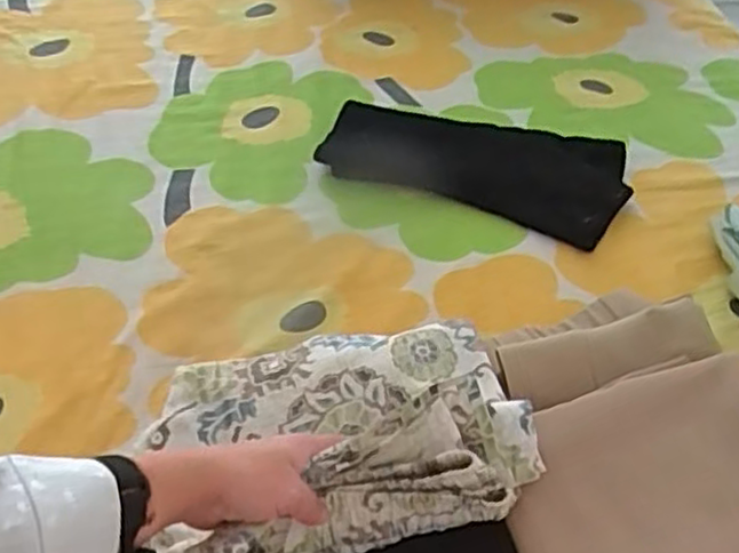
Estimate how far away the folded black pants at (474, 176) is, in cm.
98.8
